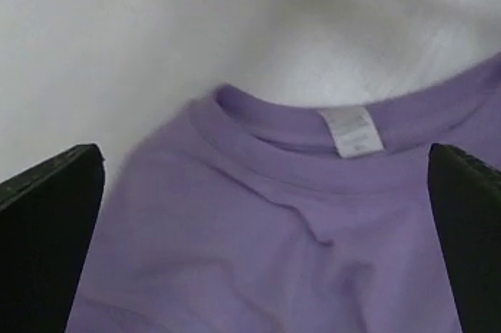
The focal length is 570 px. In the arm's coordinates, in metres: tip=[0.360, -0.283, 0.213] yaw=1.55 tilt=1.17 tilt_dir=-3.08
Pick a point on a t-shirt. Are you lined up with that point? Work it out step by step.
T-shirt: at (265, 291)
Spot straight below the gripper: (336, 208)
Offset right in the picture ≈ -0.040 m
Offset up in the picture ≈ -0.045 m
Picture right, in the arm's axes = (cos(yaw), sin(yaw)) = (cos(1.55), sin(1.55)) = (0.021, 1.000)
Picture up, in the arm's axes = (-sin(yaw), cos(yaw)) = (-1.000, 0.021)
Move = offset right × picture right + offset up × picture up = -0.040 × (0.021, 1.000) + (-0.045) × (-1.000, 0.021) = (0.044, -0.041) m
Goal = tip + move = (0.360, -0.283) + (0.044, -0.041) = (0.404, -0.324) m
Length of the move = √(0.044² + (-0.041)²) = 0.060 m
Lined up (within 0.02 m)? 0.060 ≥ 0.02, so no
